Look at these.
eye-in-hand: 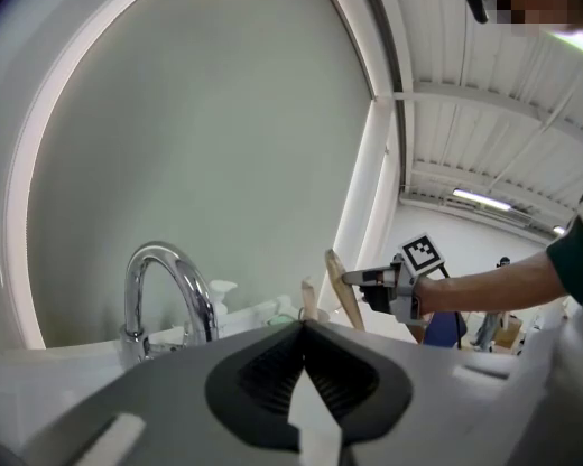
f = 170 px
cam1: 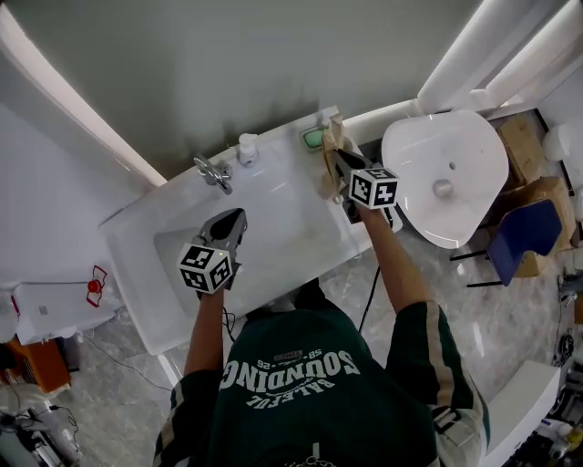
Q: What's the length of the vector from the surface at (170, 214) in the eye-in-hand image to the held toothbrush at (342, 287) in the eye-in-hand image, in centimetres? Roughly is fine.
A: 43 cm
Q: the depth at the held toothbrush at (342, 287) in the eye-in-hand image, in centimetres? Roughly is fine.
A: 33 cm
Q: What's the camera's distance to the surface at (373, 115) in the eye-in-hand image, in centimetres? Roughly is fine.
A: 139 cm
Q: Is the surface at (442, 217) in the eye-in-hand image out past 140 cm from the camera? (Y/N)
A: Y
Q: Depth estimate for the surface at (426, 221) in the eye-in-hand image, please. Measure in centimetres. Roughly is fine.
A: 367 cm
